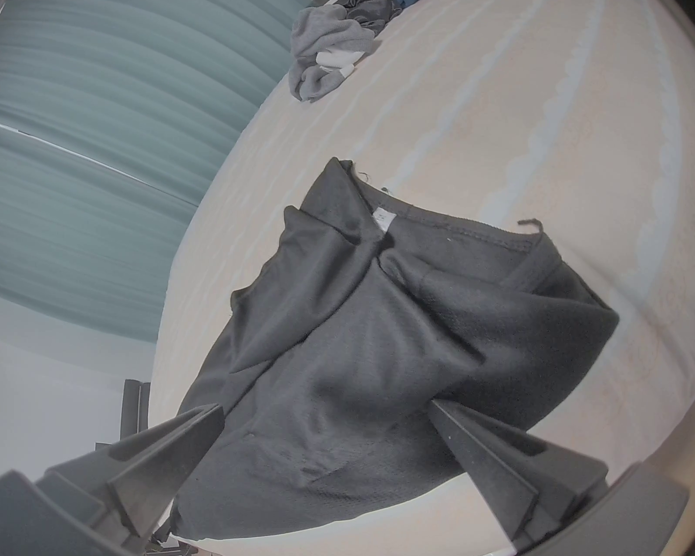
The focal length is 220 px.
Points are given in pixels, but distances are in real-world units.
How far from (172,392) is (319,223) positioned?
0.52m

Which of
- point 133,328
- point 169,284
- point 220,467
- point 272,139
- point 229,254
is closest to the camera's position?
point 220,467

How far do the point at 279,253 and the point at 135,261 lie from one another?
1953 mm

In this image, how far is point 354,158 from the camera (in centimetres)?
20.7

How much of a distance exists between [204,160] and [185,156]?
0.418 feet

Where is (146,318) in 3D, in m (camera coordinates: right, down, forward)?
(-1.930, 0.369, 1.658)

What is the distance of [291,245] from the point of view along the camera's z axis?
7.79 inches

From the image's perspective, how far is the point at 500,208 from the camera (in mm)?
106

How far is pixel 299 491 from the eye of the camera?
0.10 m

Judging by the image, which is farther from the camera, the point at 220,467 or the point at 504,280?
the point at 220,467

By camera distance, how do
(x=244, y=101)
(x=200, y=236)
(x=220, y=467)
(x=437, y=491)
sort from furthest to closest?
(x=244, y=101), (x=200, y=236), (x=220, y=467), (x=437, y=491)

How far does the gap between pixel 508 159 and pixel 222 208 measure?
2.024 ft

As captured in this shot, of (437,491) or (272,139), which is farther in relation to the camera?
(272,139)

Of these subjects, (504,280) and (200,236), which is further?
(200,236)

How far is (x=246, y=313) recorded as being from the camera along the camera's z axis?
211 mm

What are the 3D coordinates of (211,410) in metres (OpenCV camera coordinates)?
(-0.054, 0.054, 0.072)

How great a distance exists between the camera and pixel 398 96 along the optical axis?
197 mm

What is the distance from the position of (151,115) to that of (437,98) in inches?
64.03

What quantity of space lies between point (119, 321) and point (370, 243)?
102.95 inches

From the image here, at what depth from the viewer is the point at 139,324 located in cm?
164.5

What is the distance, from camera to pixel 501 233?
10.0 centimetres

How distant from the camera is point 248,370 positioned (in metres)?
0.18

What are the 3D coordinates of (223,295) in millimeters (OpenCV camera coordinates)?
(-190, 26, 316)
